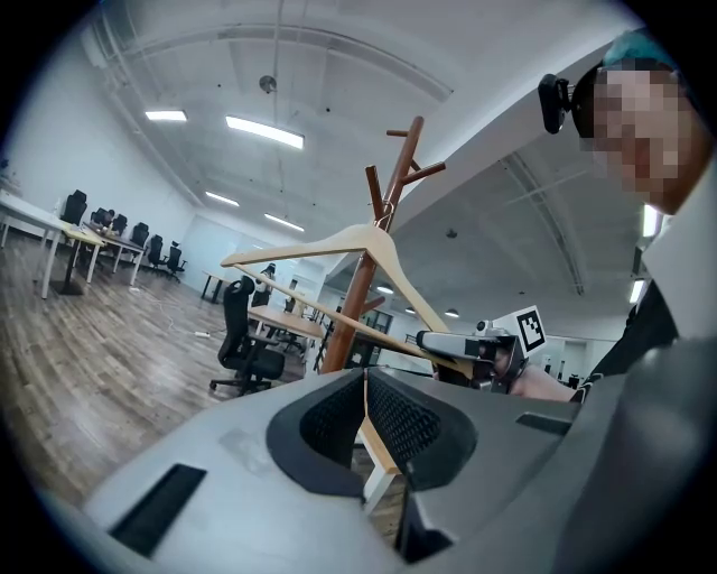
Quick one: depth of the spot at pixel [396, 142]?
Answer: 6.7 feet
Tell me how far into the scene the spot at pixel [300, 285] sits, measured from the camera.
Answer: 17.7 feet
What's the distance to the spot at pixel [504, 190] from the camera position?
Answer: 5.8 feet
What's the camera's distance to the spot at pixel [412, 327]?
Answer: 18.6 feet
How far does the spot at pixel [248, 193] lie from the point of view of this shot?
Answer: 15.3 feet
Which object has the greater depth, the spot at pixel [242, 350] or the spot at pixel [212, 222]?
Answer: the spot at pixel [212, 222]
